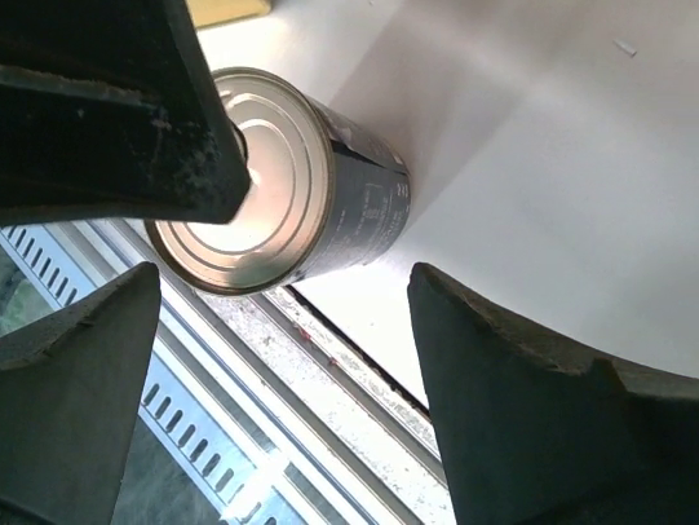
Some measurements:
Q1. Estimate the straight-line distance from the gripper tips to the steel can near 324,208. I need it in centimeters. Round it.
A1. 2cm

